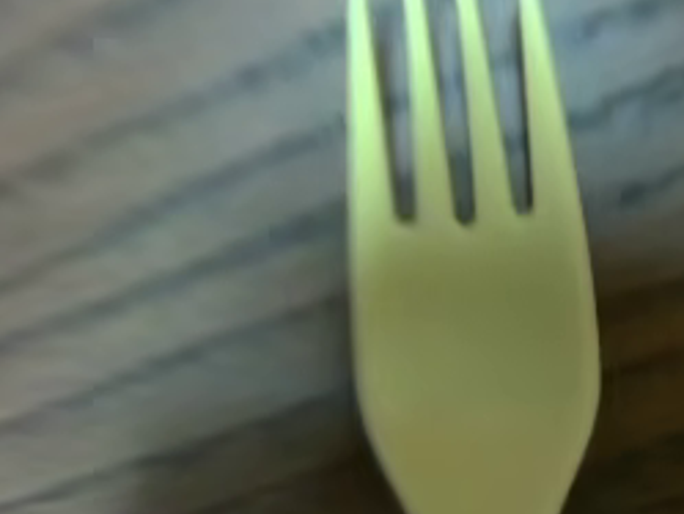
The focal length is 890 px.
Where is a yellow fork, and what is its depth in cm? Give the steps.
Pixel: (473, 289)
Edge pixels: (363, 414), (593, 402)
Apparent size = √((593 - 363)² + (414 - 402)²) = 230 px
True size ≈ 2.5 cm
Distance = focal length × true size / apparent size = 890 × 2.5 / 230 = 9.7 cm
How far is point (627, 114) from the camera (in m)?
0.096
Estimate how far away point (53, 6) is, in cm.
9.9
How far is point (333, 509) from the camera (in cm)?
10.3
